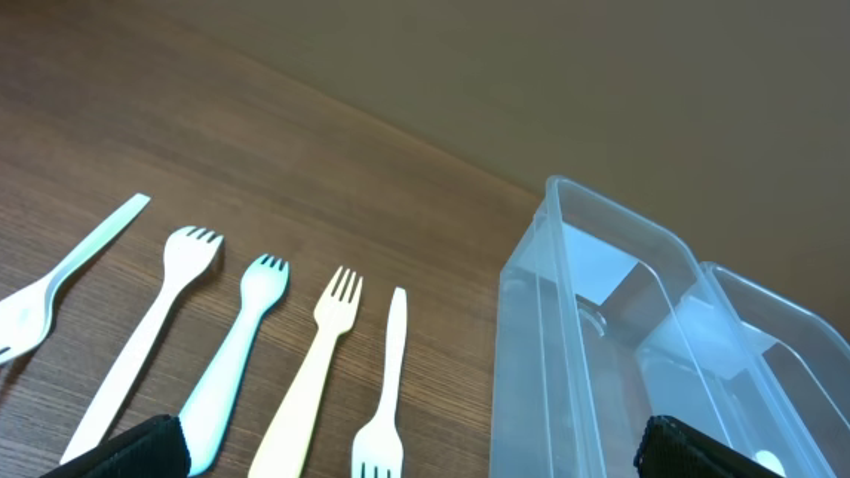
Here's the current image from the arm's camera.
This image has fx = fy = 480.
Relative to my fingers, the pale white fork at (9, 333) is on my left.
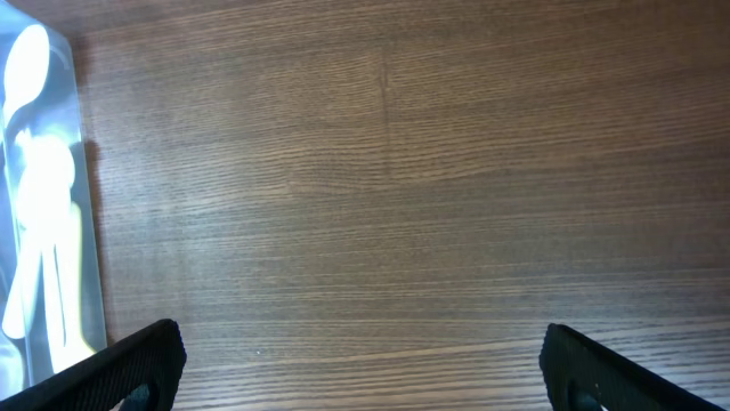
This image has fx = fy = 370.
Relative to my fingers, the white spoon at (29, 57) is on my left.
